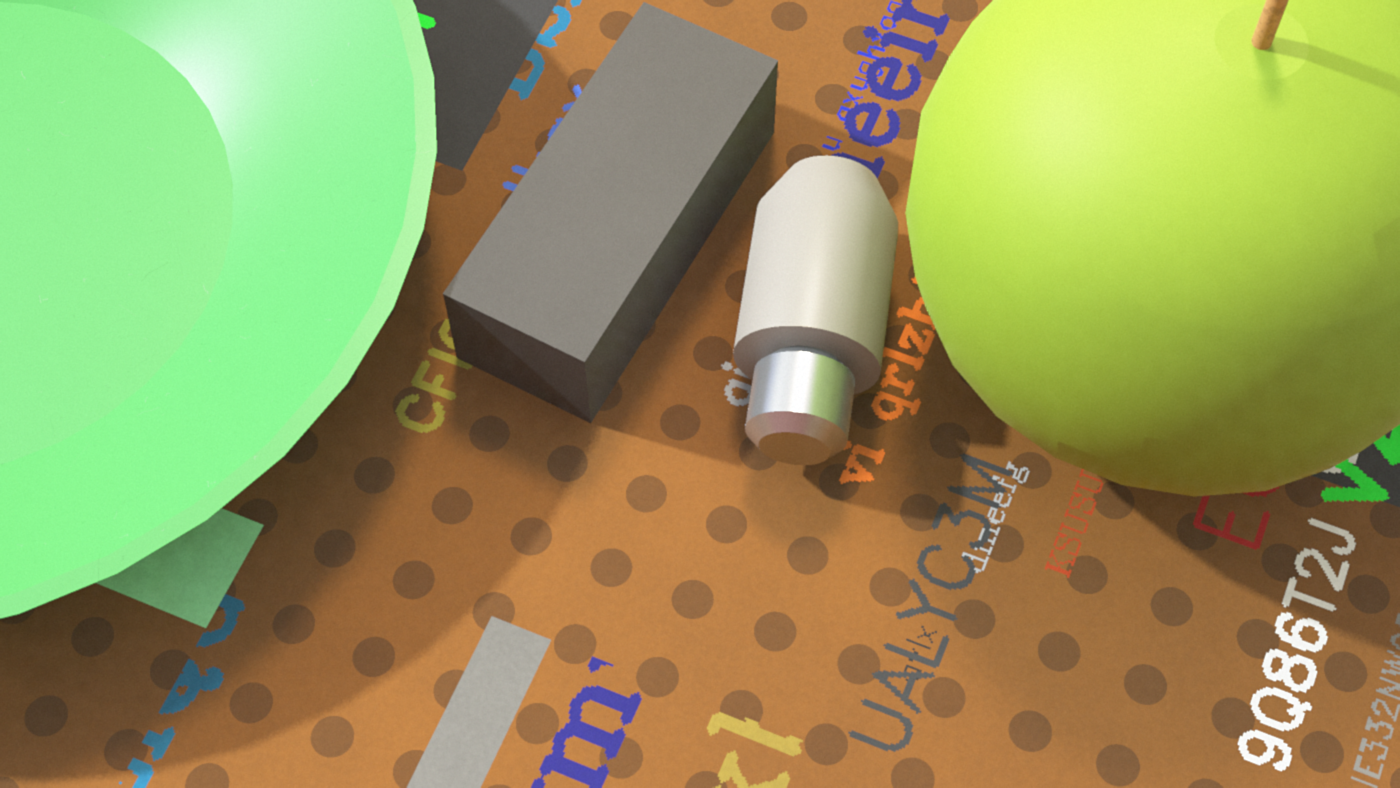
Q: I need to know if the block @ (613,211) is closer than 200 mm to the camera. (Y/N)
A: N
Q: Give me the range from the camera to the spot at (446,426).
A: About 318 mm
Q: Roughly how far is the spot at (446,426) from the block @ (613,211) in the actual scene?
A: About 41 mm
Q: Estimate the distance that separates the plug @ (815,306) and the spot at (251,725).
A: About 98 mm
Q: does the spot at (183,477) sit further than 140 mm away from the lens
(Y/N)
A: Y
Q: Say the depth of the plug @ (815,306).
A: About 303 mm
